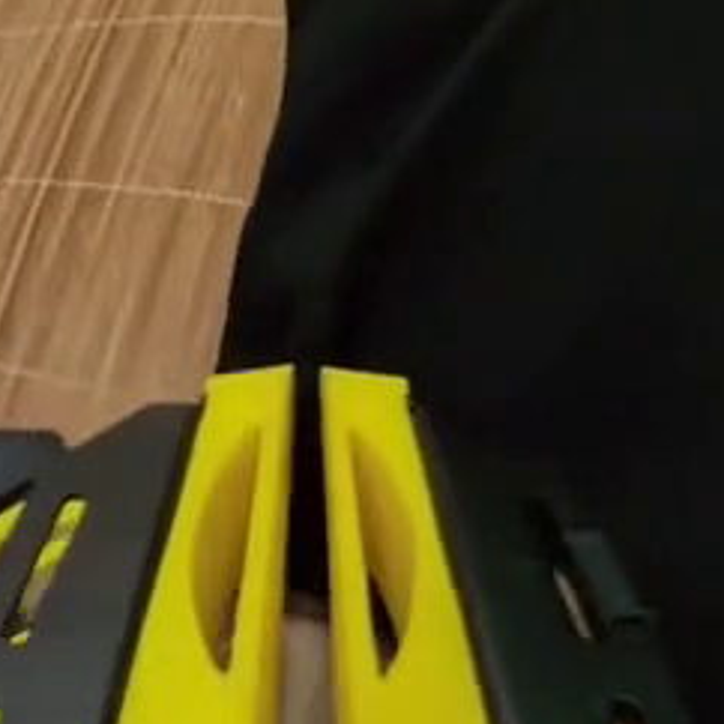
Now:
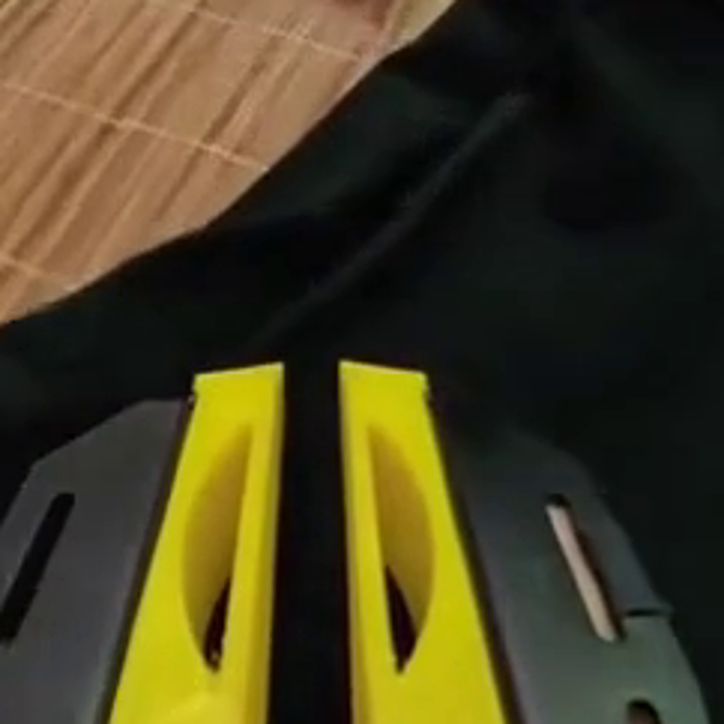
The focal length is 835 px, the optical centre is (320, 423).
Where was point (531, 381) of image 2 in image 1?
out of view
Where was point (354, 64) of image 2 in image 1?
out of view
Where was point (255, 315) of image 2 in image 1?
out of view
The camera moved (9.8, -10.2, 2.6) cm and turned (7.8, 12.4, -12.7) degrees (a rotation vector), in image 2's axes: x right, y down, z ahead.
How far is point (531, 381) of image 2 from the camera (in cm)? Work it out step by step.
In image 1: out of view, so can't triangulate
Depth by eye ≈ 22.7 cm
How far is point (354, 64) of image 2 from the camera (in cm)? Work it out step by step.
In image 1: out of view, so can't triangulate
Depth by eye ≈ 30.0 cm
